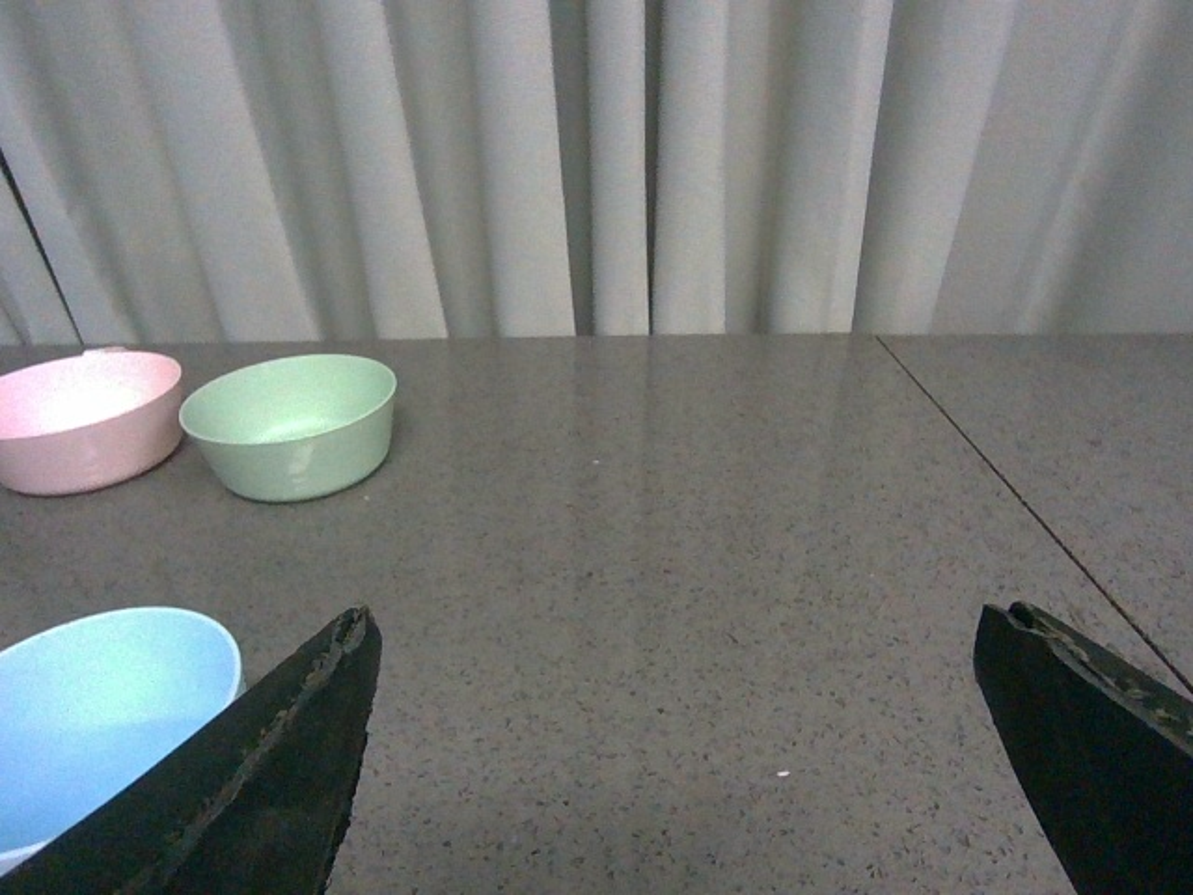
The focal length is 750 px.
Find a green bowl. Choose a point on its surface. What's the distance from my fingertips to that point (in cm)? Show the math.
Where the fingertips would meet: at (656, 622), depth ≈ 10.0 cm
Green bowl: at (325, 442), depth ≈ 38.2 cm
Ahead = object depth − fingertip depth = 38.2 − 10.0 = 28.2 cm
Right of the fingertips ≈ -14.9 cm
Down from the fingertips ≈ -2.9 cm
Distance = √(ahead² + right² + down²) = √(28.2² + (-14.9)² + (-2.9)²) = 32.0 cm
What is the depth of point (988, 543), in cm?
37.2
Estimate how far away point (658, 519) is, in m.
0.392
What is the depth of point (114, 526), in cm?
38.7
